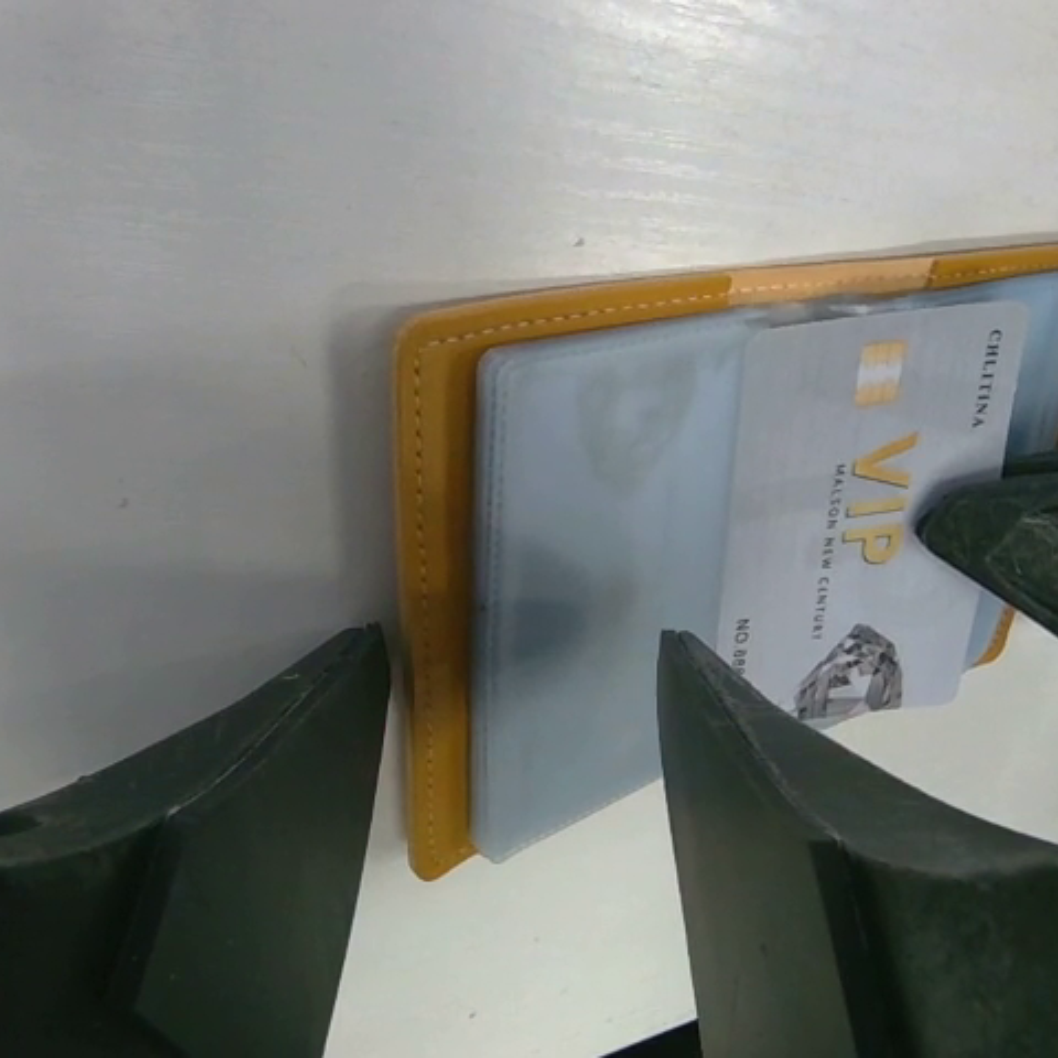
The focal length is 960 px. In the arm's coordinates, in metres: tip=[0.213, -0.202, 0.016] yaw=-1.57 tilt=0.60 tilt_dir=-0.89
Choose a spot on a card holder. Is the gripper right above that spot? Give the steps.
Card holder: at (450, 336)
Going straight down, the gripper lands at: (509, 632)
Offset right in the image: about -0.006 m
Offset up in the image: about 0.049 m
Image right, in the arm's axes = (cos(yaw), sin(yaw)) = (cos(-1.57), sin(-1.57)) = (0.001, -1.000)
Image up, in the arm's axes = (-sin(yaw), cos(yaw)) = (1.000, 0.001)
Move = offset right * image right + offset up * image up = -0.006 * (0.001, -1.000) + 0.049 * (1.000, 0.001) = (0.049, 0.006) m
Goal = tip + move = (0.213, -0.202) + (0.049, 0.006) = (0.262, -0.196) m
Distance to move = sqrt(0.049^2 + 0.006^2) = 0.049 m
Lined up (within 0.02 m)? 0.049 >= 0.02, so no
